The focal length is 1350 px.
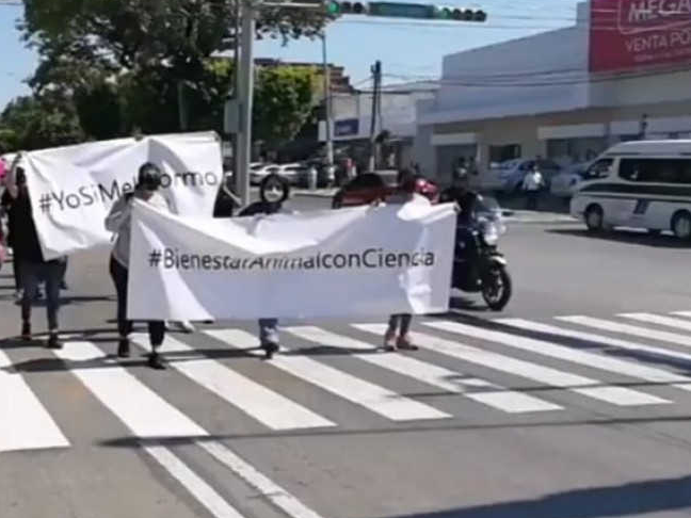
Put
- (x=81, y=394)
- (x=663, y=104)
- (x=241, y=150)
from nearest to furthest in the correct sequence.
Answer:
(x=81, y=394) < (x=241, y=150) < (x=663, y=104)

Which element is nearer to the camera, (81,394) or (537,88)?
(81,394)

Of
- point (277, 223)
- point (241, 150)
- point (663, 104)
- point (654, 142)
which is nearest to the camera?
point (277, 223)

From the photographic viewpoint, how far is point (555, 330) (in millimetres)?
15199

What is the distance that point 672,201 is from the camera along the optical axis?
104 feet

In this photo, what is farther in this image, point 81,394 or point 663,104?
point 663,104

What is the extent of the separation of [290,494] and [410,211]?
6.44 m

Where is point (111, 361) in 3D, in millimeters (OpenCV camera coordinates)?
(-2170, 954, 12471)

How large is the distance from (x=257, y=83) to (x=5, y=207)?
51970mm

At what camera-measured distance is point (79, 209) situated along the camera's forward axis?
47.5 ft

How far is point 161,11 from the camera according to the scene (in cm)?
5090

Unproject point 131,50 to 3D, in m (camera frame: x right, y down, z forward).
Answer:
(-8.80, -8.58, 55.18)

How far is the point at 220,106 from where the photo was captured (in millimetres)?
55816

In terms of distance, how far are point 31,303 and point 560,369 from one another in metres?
5.52

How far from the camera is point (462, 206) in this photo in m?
17.2

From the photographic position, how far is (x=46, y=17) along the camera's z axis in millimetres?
52224

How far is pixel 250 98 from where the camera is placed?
28068 mm

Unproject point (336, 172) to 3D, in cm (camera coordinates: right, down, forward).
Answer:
(-48, -463, 7168)

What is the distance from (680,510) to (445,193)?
412 inches

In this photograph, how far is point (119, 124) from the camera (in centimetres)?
6485

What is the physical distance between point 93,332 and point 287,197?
2821 mm

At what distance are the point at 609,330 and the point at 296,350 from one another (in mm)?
3987

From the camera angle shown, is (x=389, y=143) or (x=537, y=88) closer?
(x=537, y=88)
